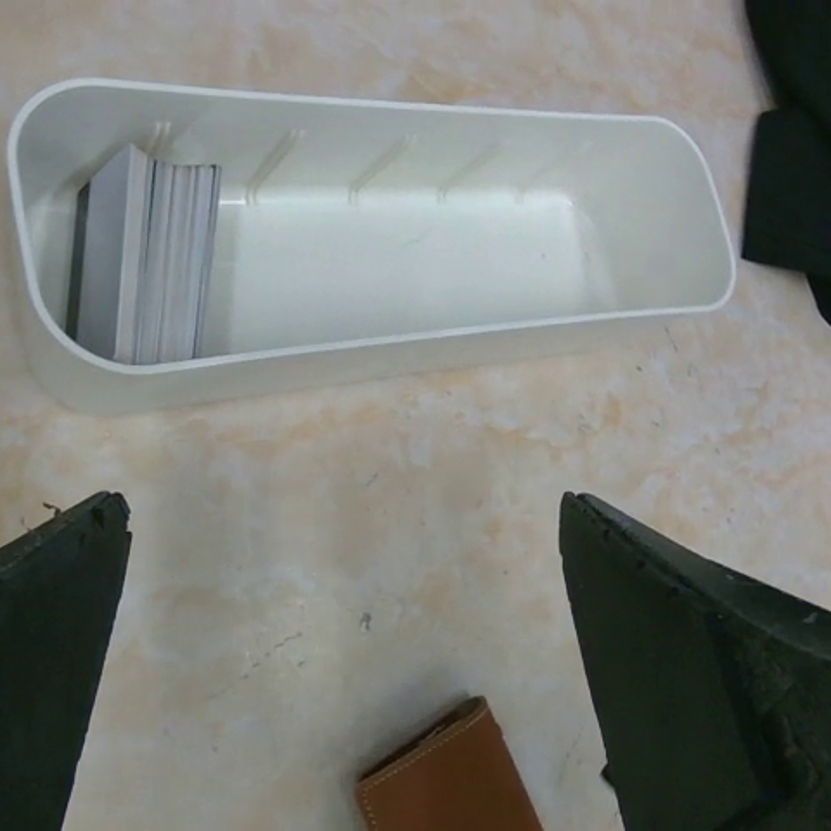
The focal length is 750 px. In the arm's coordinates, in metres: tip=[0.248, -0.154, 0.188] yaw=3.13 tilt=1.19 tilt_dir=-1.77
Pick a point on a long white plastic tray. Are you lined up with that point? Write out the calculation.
Long white plastic tray: pixel (449, 238)
Where the gripper would land if lowered straight down: (157, 572)
Offset right in the picture ≈ 0.140 m
Offset up in the picture ≈ 0.180 m
Picture right, in the arm's axes = (cos(yaw), sin(yaw)) = (cos(3.13), sin(3.13)) = (-1.000, 0.012)
Picture up, in the arm's axes = (-sin(yaw), cos(yaw)) = (-0.012, -1.000)
Move = offset right · picture right + offset up · picture up = 0.140 · (-1.000, 0.012) + 0.180 · (-0.012, -1.000) = (-0.142, -0.178) m
Goal = tip + move = (0.248, -0.154) + (-0.142, -0.178) = (0.106, -0.332) m
Distance to move = √((-0.142)² + (-0.178)²) = 0.228 m
Lined up (within 0.02 m)? 0.228 ≥ 0.02, so no
